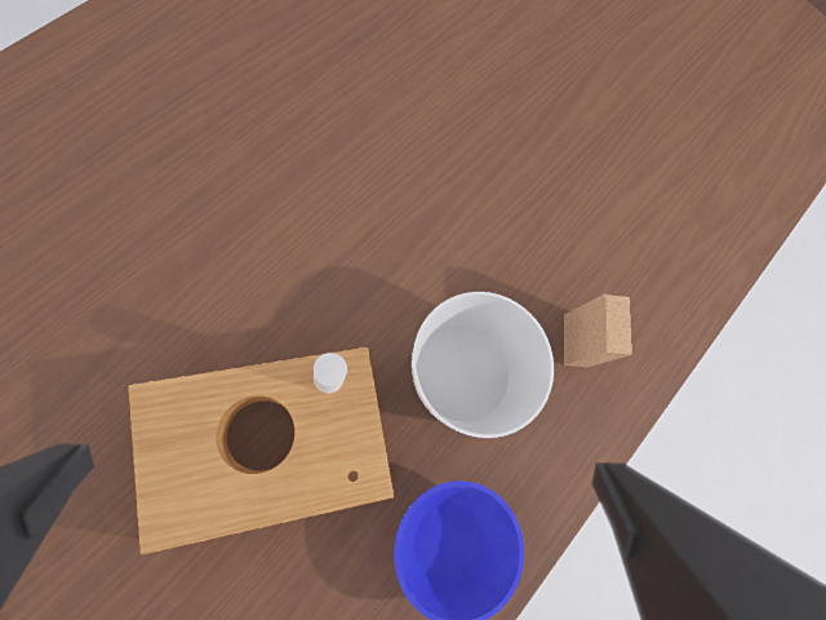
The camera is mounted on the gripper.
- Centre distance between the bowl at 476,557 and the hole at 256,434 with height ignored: 6.4 in
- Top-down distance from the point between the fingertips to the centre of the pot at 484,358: 5.0 in
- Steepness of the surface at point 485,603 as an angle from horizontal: 71 degrees
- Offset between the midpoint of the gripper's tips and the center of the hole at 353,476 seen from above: 1.1 in
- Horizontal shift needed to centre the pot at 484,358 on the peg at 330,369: 4.3 in
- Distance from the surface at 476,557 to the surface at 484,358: 6.0 in
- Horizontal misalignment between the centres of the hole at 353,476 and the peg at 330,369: 2.7 in
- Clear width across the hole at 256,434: 2.0 in
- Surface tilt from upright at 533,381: 11 degrees
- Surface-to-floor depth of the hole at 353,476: 0.2 in
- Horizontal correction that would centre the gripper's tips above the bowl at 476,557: 4.7 in
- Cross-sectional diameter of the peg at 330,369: 0.8 in
